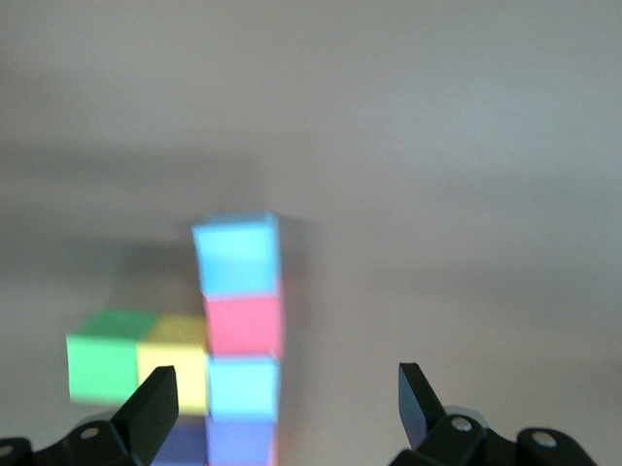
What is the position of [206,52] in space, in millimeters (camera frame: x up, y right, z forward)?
(158, -93, 325)

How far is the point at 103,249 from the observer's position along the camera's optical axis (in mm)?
365

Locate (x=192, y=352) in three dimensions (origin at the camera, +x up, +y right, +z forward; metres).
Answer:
(-0.103, -0.105, 0.326)

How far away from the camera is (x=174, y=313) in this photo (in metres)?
0.382

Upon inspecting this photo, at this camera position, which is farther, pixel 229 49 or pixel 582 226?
pixel 582 226

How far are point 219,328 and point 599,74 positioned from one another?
405mm

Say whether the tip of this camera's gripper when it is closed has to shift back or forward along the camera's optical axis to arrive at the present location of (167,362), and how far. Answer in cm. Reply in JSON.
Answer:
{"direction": "forward", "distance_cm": 16.3}

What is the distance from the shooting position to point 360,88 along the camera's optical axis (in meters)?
0.334

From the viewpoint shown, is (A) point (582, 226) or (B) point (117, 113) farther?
(A) point (582, 226)

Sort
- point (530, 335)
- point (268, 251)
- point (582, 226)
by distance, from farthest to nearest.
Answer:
point (530, 335), point (582, 226), point (268, 251)

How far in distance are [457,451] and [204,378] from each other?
282 millimetres

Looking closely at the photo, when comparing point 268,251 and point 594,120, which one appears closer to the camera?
point 268,251

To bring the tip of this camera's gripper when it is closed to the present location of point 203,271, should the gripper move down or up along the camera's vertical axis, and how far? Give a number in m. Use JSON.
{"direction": "up", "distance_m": 0.029}

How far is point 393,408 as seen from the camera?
41.4 cm

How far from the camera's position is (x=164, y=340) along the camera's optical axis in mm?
335

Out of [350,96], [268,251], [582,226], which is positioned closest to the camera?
[268,251]

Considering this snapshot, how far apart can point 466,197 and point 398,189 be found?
2.58 inches

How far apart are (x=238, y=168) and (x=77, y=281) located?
0.200 metres

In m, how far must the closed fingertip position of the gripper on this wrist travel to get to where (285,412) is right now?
0.284

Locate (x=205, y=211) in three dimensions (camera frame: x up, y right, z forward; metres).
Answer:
(0.022, -0.103, 0.357)

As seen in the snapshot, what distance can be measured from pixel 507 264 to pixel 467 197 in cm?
8.3

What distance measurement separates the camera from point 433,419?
0.113 m

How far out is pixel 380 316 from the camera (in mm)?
387

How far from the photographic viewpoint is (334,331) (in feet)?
1.281

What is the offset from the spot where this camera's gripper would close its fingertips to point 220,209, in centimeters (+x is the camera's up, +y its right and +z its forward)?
(8.4, -7.8, 19.3)

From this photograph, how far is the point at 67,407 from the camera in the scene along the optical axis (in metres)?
0.407

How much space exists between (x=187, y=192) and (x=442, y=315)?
0.928 ft
